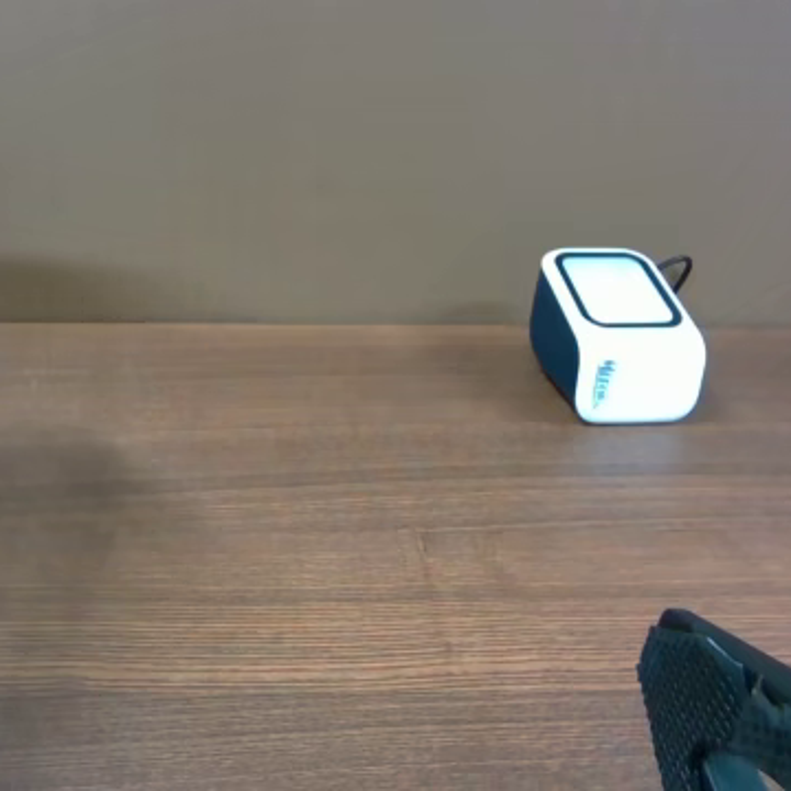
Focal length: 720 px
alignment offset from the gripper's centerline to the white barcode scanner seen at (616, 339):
21.2 centimeters to the right, 9.9 centimeters down
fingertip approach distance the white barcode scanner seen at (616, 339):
36.5 centimeters
